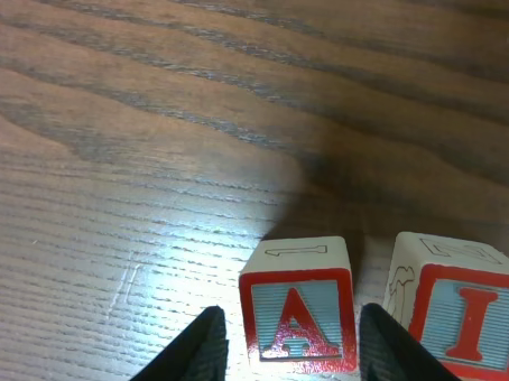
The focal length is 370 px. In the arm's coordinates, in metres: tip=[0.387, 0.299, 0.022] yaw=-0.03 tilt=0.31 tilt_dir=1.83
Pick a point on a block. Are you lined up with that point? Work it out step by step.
Block: pixel (295, 278)
Spot straight below the gripper: (287, 333)
Offset right in the picture ≈ 0.002 m
Offset up in the picture ≈ 0.016 m
Picture right, in the arm's axes = (cos(yaw), sin(yaw)) = (cos(-0.03), sin(-0.03)) = (1.000, -0.030)
Picture up, in the arm's axes = (-sin(yaw), cos(yaw)) = (0.030, 1.000)
Move = offset right · picture right + offset up · picture up = 0.002 · (1.000, -0.030) + 0.016 · (0.030, 1.000) = (0.002, 0.016) m
Target = tip + move = (0.387, 0.299) + (0.002, 0.016) = (0.389, 0.315) m
Distance to move = √(0.002² + 0.016²) = 0.016 m
Lined up (within 0.02 m)? 0.016 < 0.02, so yes
